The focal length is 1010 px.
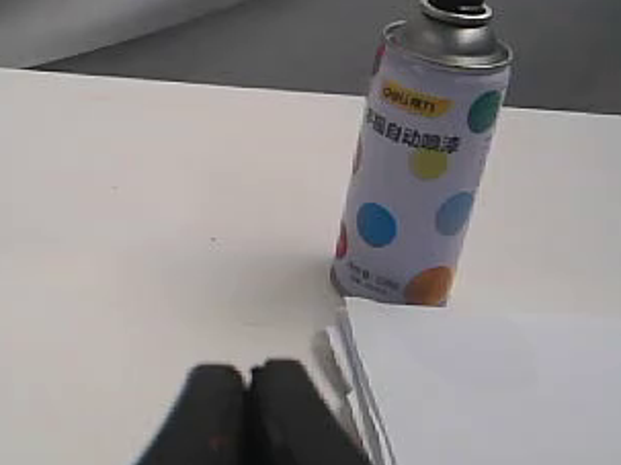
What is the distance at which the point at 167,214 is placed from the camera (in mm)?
541

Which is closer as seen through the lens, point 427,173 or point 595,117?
point 427,173

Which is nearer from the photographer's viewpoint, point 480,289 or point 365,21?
point 480,289

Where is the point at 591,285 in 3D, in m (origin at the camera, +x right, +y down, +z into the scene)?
(0.149, 0.028, 0.554)

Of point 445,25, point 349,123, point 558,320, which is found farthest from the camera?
point 349,123

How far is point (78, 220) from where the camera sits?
52.3 centimetres

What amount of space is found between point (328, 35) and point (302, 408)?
35.04 inches

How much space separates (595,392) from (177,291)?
195 millimetres

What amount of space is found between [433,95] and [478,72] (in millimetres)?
21

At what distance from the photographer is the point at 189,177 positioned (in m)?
0.581

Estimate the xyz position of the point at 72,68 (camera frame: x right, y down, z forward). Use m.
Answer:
(-0.224, -0.154, 0.934)

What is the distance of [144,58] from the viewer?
0.945m

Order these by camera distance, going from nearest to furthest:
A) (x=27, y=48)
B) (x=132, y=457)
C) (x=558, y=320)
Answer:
(x=132, y=457) → (x=558, y=320) → (x=27, y=48)

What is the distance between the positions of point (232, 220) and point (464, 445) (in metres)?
0.192

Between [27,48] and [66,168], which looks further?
[27,48]

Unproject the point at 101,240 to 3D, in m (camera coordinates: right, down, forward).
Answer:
(-0.107, 0.004, 0.509)

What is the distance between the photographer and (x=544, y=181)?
0.658 metres

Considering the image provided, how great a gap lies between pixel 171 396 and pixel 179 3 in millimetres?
583

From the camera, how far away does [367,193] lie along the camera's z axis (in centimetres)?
46.8

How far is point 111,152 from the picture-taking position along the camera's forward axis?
1.949ft

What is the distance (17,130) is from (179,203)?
0.123m

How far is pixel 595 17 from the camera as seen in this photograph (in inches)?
40.39

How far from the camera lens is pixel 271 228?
0.546 metres
